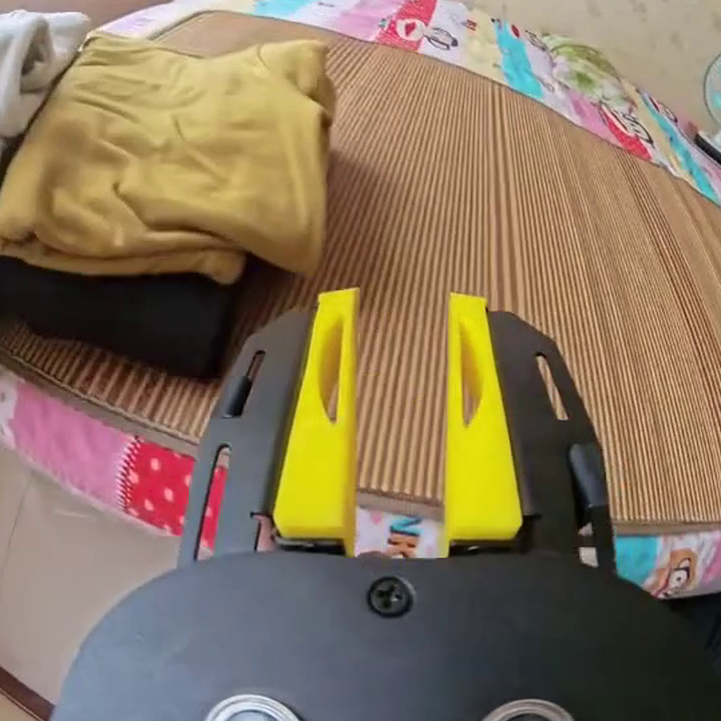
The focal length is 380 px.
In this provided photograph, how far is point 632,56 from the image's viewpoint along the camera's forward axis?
3.195ft

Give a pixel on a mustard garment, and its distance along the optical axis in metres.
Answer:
[169,150], 0.244 metres

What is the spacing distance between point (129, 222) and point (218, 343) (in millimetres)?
115

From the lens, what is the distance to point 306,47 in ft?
1.017

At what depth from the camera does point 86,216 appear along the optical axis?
0.687 ft

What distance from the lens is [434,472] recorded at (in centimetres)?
30.3

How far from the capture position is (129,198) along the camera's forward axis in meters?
0.221

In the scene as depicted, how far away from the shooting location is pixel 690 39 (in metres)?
0.784

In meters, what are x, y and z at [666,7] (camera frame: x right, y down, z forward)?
(1.221, -1.409, 0.731)

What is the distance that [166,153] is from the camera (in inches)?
9.56

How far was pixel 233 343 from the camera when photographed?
31.8 centimetres

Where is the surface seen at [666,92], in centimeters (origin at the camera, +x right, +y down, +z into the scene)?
(134.8, -115.8, 102.3)
